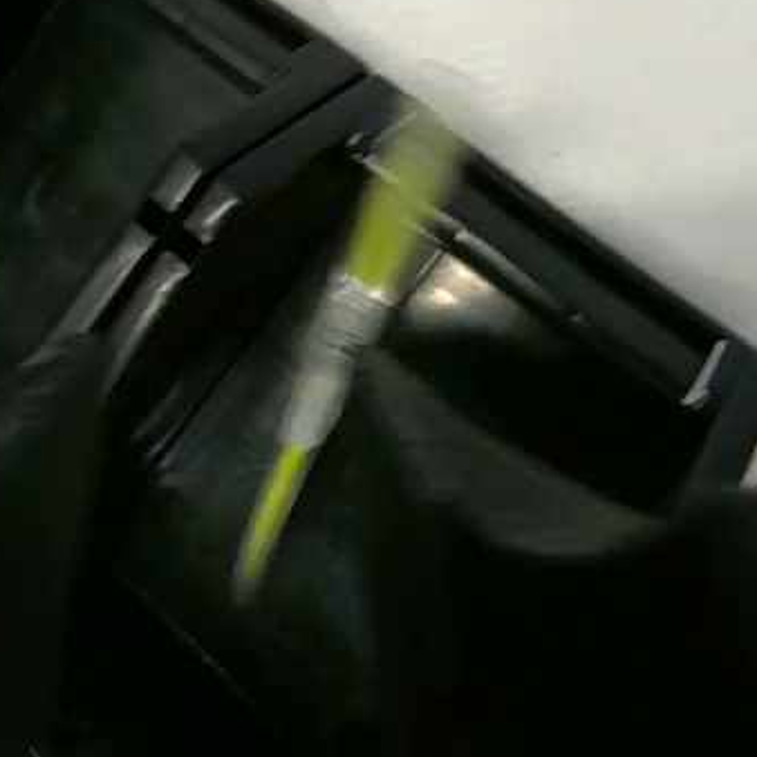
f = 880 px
the thin yellow pen seen at (x=346, y=323) distance from fingertips ... 9 cm
